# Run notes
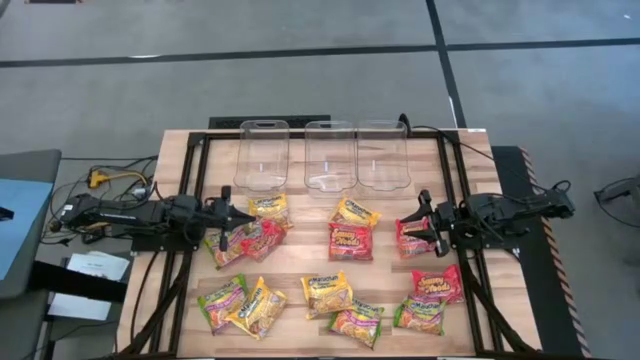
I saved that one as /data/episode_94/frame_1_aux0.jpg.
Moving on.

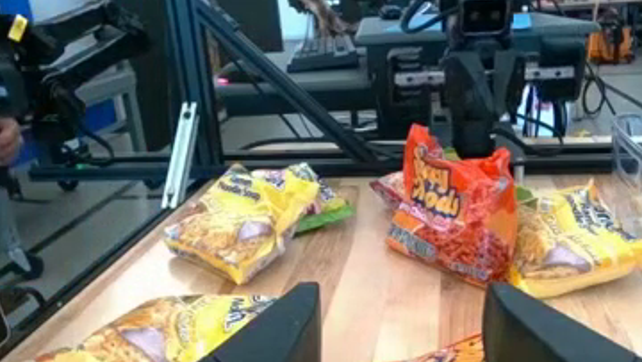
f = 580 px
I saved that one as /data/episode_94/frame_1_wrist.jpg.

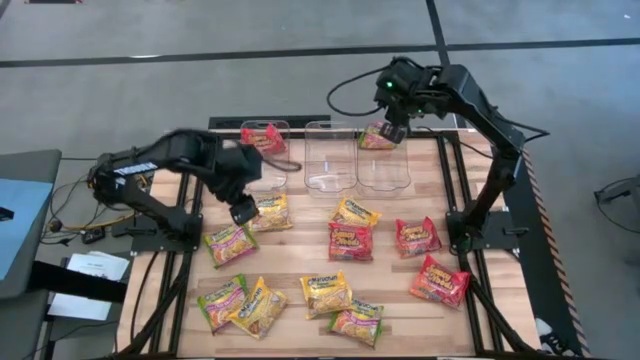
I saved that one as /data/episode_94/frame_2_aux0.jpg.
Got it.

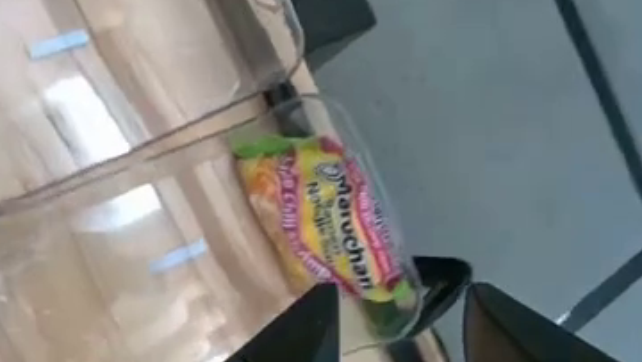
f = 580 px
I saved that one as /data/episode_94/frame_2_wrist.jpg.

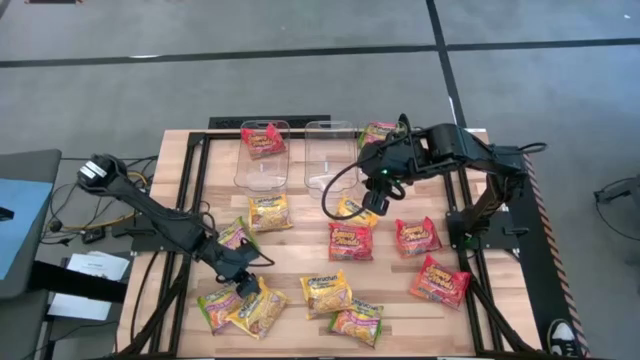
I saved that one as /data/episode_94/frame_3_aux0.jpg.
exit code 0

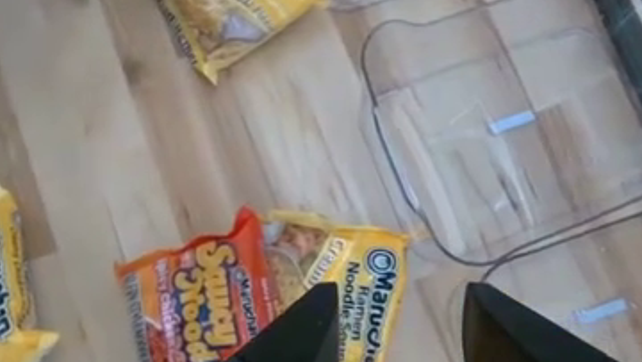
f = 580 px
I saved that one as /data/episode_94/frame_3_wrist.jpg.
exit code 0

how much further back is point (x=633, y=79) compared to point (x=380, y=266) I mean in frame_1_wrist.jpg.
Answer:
approximately 163 inches
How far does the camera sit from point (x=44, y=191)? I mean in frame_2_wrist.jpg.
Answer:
approximately 16 inches
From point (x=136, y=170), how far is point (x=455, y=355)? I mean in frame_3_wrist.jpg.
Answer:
approximately 11 inches
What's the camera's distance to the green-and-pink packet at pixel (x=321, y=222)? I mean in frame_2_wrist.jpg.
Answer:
approximately 15 inches
